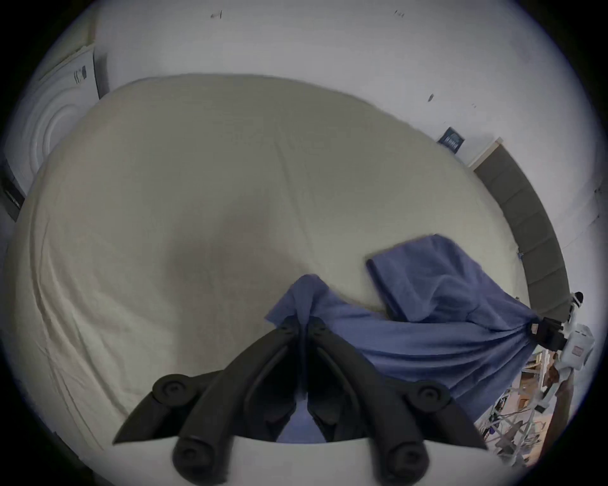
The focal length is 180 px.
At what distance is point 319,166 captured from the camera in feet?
0.825

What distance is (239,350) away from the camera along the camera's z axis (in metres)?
0.129

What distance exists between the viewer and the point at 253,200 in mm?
193

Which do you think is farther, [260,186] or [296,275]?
[260,186]

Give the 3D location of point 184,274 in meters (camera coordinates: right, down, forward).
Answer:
(-0.110, 0.028, 0.141)

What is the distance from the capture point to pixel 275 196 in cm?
20.5

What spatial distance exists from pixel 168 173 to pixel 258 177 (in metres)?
0.122

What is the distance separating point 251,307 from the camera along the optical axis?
0.485ft

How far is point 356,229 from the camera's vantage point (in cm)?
21.8

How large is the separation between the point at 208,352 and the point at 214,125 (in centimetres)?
32.9

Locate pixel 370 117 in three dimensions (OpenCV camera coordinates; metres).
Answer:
(0.221, -0.421, 0.475)

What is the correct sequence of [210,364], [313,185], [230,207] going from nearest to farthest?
[210,364], [230,207], [313,185]

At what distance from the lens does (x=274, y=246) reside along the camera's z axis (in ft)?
0.584

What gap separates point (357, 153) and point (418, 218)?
165 mm

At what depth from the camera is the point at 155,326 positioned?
4.43 inches

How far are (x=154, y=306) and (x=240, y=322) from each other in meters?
0.084

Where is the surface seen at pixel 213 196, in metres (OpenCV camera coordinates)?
(-0.103, -0.054, 0.182)

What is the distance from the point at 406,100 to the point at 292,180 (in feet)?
2.758

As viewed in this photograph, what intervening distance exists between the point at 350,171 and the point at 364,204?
0.068 meters

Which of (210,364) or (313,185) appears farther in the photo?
(313,185)

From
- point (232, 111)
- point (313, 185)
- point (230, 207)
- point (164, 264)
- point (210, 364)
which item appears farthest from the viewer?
point (232, 111)

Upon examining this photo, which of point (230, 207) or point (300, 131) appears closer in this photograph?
point (230, 207)

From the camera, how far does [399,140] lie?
0.439m
